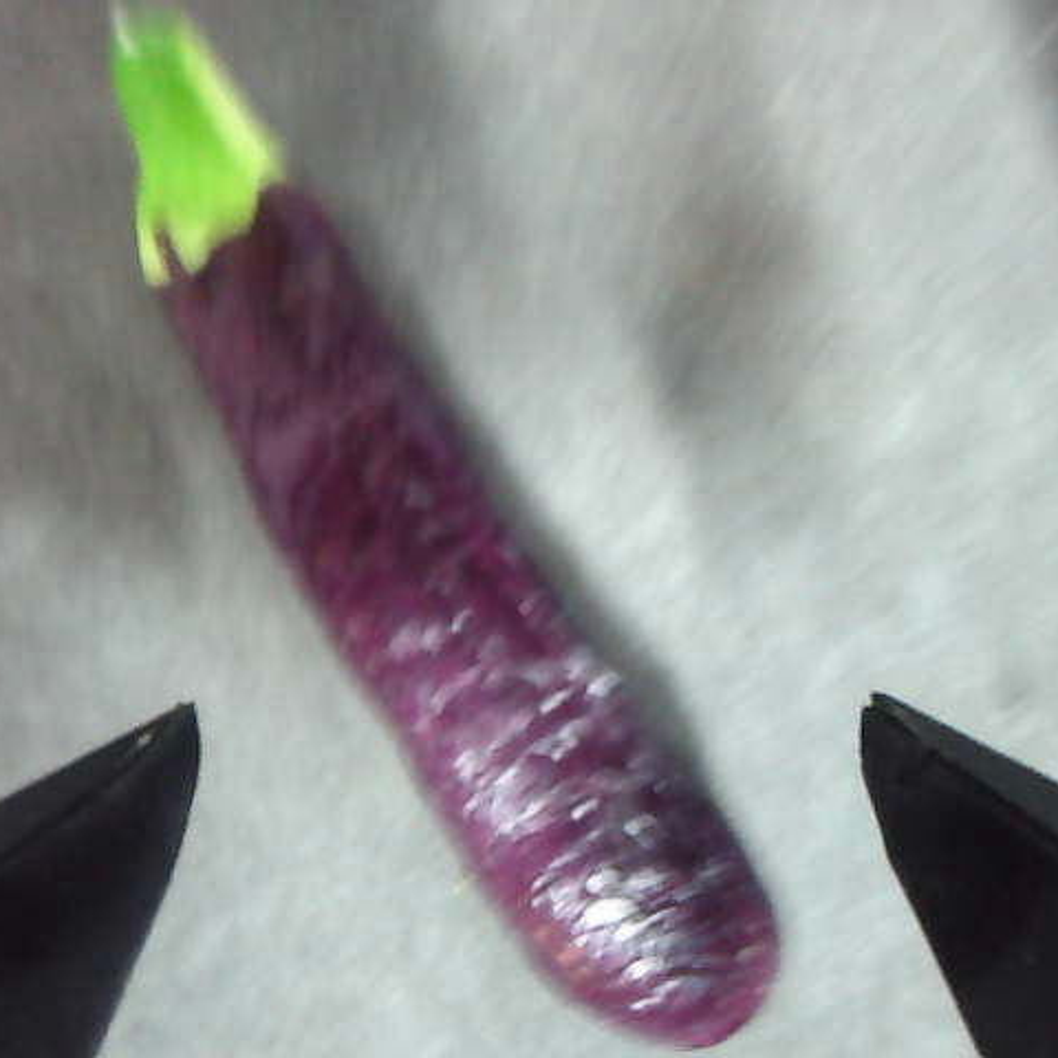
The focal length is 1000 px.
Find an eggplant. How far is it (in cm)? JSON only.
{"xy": [470, 664], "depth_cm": 15.0}
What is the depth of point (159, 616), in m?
0.168
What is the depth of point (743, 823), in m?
0.194
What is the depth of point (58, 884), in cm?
9.8
